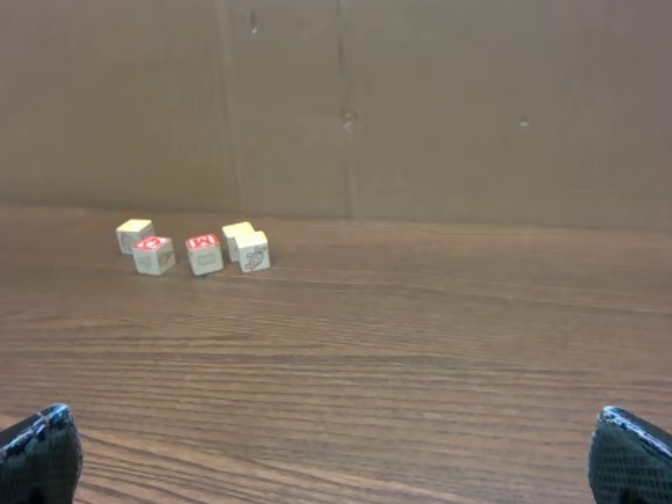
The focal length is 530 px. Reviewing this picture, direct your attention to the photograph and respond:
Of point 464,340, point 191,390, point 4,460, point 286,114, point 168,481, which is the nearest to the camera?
point 4,460

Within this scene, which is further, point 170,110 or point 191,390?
point 170,110

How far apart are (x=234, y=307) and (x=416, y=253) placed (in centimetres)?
20.0

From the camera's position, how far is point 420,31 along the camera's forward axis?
0.544 meters

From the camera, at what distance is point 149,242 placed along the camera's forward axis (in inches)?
21.83

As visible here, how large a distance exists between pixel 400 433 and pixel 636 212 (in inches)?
15.53

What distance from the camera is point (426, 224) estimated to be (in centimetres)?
62.6

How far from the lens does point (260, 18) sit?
0.580m

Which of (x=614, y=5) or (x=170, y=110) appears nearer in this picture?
(x=614, y=5)

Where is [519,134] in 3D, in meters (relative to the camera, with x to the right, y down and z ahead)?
(0.196, -0.126, 0.563)

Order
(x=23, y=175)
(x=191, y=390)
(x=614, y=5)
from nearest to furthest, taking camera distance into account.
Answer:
1. (x=191, y=390)
2. (x=614, y=5)
3. (x=23, y=175)

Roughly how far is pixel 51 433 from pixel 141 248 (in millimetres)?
484

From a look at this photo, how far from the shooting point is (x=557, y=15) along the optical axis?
0.505 meters

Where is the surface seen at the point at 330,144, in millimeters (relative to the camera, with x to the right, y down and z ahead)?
(-7, -128, 624)

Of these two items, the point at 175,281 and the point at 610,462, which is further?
the point at 175,281

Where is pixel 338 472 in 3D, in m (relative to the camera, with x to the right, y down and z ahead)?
(0.001, 0.131, 0.317)

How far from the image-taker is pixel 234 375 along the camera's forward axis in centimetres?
40.1

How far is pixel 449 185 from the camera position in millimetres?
608

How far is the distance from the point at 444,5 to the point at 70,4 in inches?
17.74

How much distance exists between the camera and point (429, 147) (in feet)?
1.952

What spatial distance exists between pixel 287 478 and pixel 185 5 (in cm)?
52.3

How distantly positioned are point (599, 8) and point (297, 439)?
46.9 centimetres

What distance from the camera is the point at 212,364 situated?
415 mm
